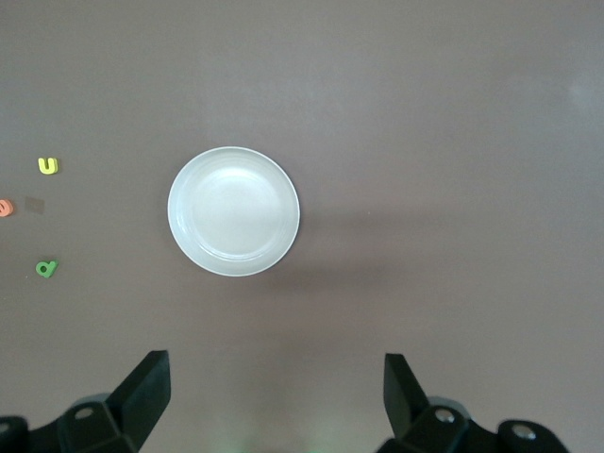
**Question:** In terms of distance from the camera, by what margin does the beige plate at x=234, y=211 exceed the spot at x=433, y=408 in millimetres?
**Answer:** Approx. 461 mm.

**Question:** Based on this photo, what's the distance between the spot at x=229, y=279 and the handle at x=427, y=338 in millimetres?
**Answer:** Not in frame.

